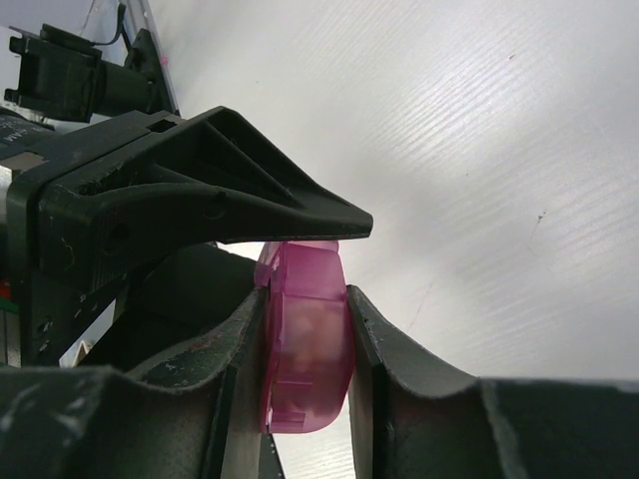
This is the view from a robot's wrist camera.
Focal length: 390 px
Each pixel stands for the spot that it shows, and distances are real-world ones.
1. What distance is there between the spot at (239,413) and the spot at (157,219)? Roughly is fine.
about 2 inches
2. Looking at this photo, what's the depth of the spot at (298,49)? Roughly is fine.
about 13 inches
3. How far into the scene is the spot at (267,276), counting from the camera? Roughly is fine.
about 6 inches
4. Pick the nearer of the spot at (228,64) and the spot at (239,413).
the spot at (239,413)
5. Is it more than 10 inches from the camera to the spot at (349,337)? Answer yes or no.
no
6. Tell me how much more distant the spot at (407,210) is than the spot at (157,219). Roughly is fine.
about 6 inches
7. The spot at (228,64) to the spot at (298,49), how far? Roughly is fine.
about 4 inches
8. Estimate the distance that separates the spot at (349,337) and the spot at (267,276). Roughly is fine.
about 2 inches
